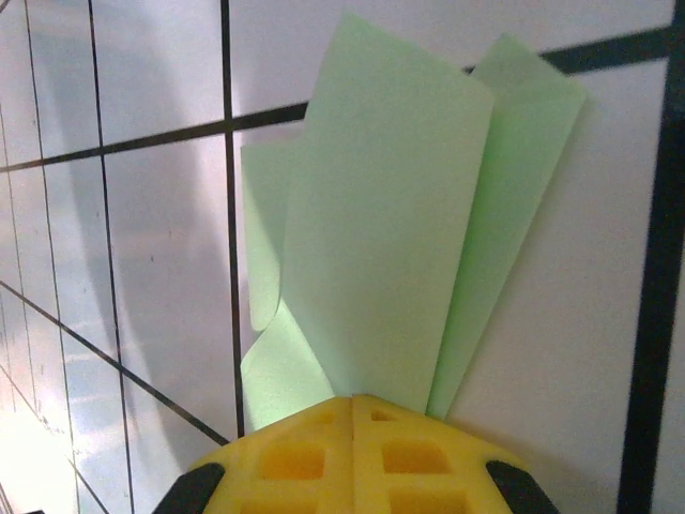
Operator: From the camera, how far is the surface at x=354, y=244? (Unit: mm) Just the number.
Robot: 88
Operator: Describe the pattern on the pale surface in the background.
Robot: a grid of black lines
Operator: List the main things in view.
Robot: folded green paper, yellow gripper fingers, white surface with black lines
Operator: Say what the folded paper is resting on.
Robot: The folded paper is resting on a white surface with black lines.
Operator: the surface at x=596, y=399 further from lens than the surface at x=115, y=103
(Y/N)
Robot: N
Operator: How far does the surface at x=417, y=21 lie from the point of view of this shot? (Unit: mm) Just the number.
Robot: 75
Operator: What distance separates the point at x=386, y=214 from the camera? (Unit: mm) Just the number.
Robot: 82
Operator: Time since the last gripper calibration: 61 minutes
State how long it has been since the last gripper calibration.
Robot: 61 minutes
